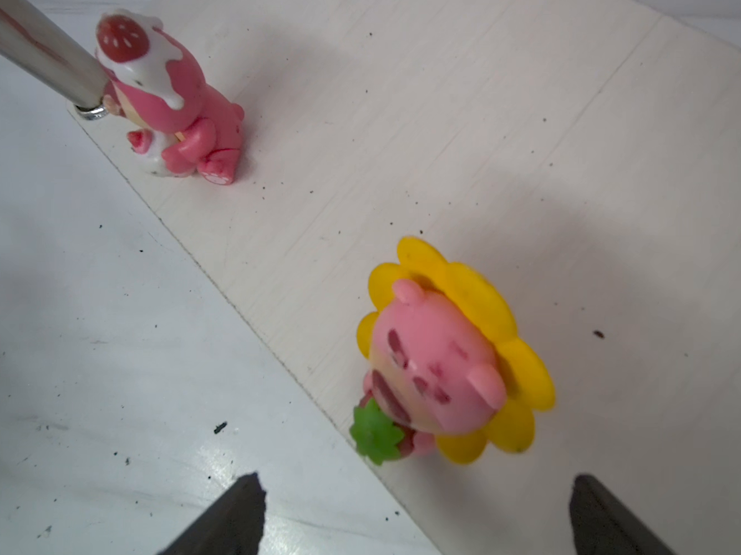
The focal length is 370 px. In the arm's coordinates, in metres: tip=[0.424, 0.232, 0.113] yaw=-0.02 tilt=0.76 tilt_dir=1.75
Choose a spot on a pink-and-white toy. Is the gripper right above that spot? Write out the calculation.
Pink-and-white toy: at (188, 137)
Where the gripper would land: (428, 470)
Error right in the image ≈ -0.092 m
Error up in the image ≈ 0.117 m
Image right, in the arm's axes = (cos(yaw), sin(yaw)) = (cos(-0.02), sin(-0.02)) = (1.000, -0.020)
Image up, in the arm's axes = (-sin(yaw), cos(yaw)) = (0.020, 1.000)
Move = error right * image right + error up * image up = -0.092 * (1.000, -0.020) + 0.117 * (0.020, 1.000) = (-0.090, 0.119) m
Goal = tip + move = (0.424, 0.232) + (-0.090, 0.119) = (0.334, 0.351) m
Distance to move = sqrt((-0.090)^2 + 0.119^2) = 0.149 m
Lined up (within 0.02 m)? 0.149 >= 0.02, so no
